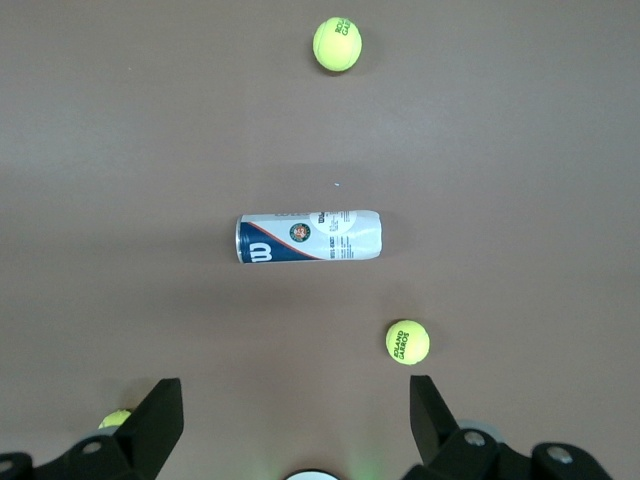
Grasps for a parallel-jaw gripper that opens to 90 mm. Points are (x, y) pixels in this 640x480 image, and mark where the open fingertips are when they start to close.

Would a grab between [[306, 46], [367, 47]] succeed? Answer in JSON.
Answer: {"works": true}

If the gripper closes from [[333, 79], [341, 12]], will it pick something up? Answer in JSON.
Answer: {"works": true}

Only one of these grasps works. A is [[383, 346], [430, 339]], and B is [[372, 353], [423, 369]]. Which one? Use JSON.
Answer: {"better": "A", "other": "slips"}

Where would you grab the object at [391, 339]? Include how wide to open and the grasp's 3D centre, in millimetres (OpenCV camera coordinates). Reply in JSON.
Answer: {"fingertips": [[381, 348], [431, 329]], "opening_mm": 86, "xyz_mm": [135, 157, 622]}

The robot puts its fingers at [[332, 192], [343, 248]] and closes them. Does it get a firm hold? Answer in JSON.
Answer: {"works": false, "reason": "finger_hits_object"}

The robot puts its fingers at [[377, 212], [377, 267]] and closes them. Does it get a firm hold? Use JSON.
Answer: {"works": false, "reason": "off_balance"}

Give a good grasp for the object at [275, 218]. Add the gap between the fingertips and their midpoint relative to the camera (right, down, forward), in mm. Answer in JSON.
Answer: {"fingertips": [[308, 205], [310, 264]], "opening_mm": 90, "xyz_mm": [-19, -9, 584]}

